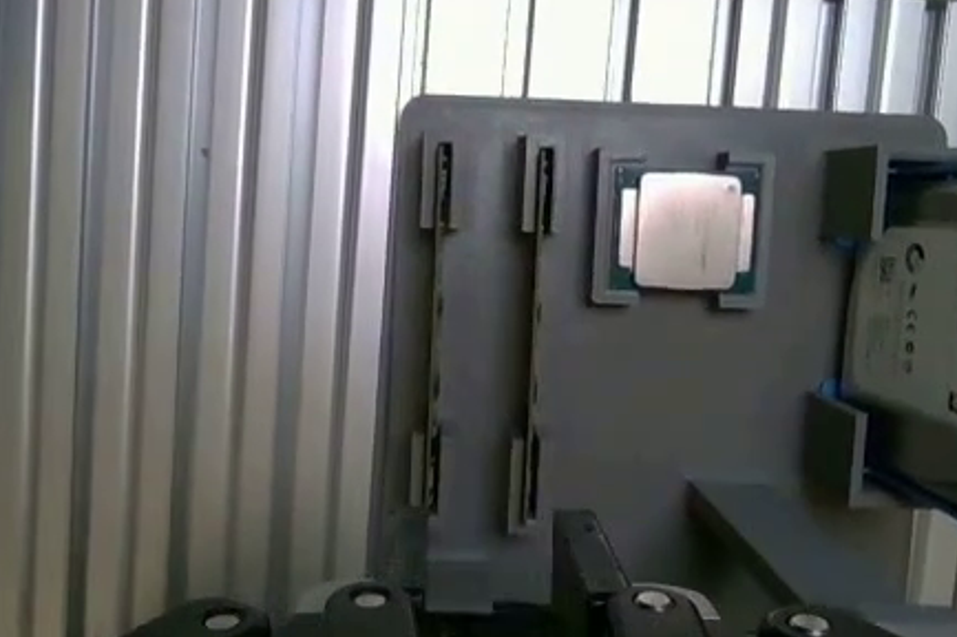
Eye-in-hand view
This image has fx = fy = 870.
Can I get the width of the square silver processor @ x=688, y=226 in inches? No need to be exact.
~2 inches.
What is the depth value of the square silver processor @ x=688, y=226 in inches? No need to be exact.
~12 inches.
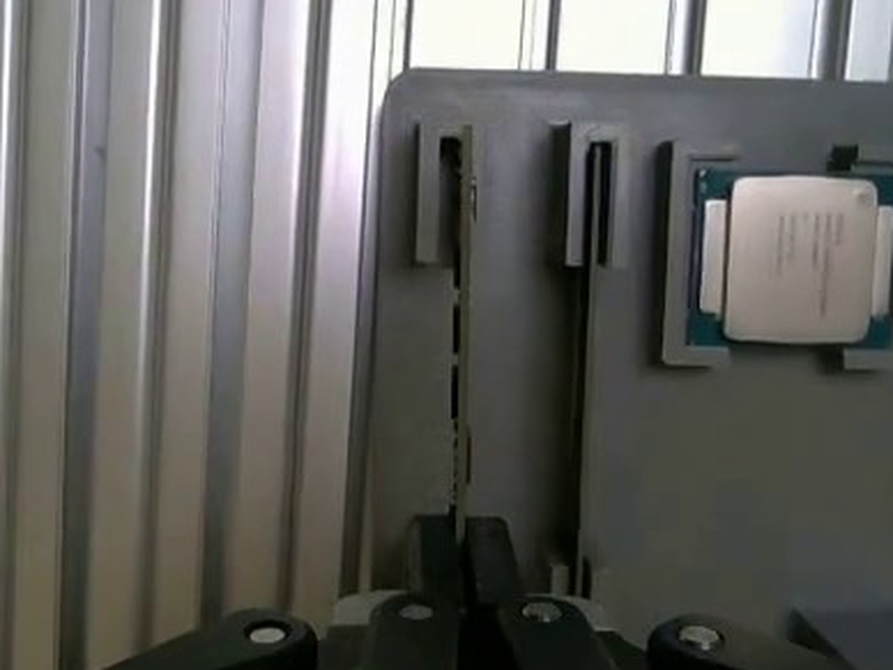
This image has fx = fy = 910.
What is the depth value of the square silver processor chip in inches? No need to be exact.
~9 inches.
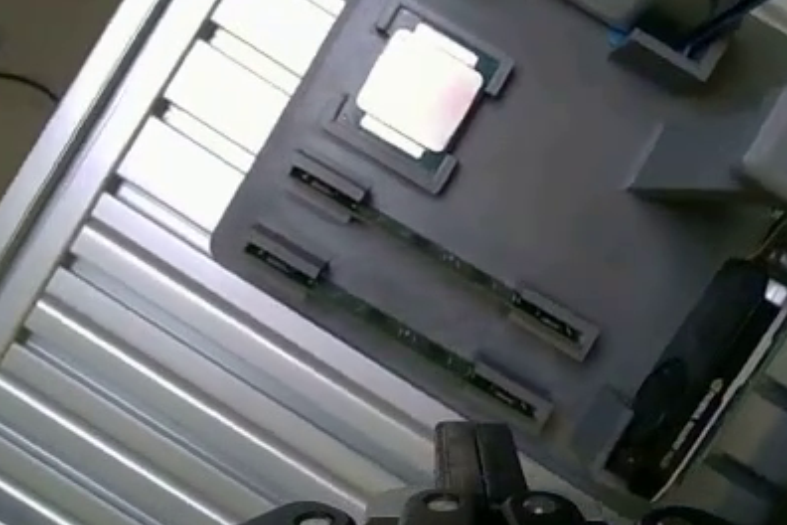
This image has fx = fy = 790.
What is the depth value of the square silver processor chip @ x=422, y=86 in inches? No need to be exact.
~13 inches.
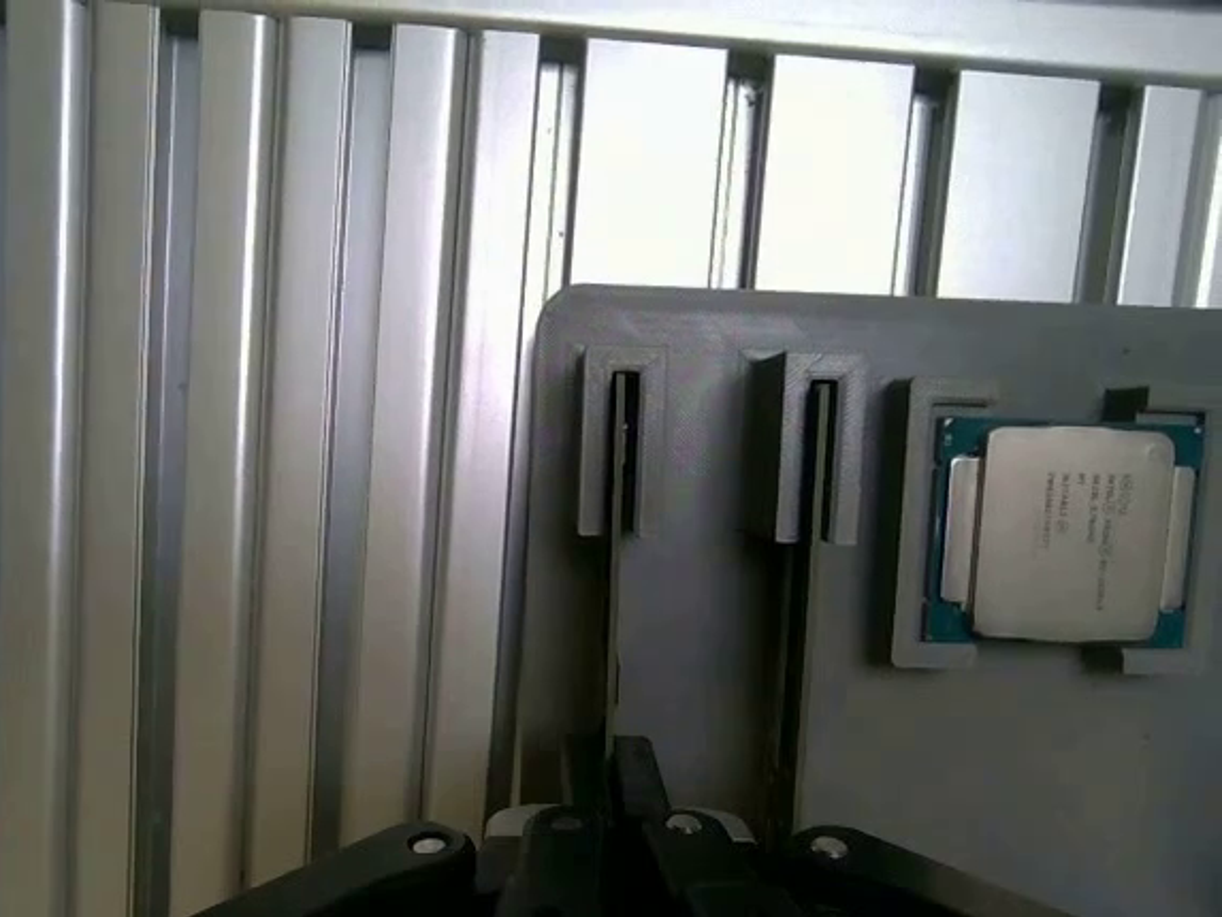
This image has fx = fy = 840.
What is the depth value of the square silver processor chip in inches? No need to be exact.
~6 inches.
